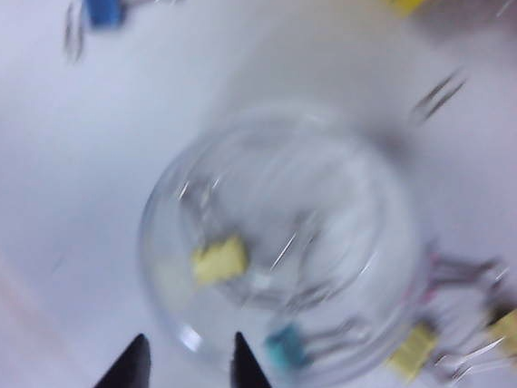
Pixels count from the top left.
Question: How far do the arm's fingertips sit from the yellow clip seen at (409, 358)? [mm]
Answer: 145 mm

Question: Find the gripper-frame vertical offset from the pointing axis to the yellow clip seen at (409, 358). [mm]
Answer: down by 94 mm

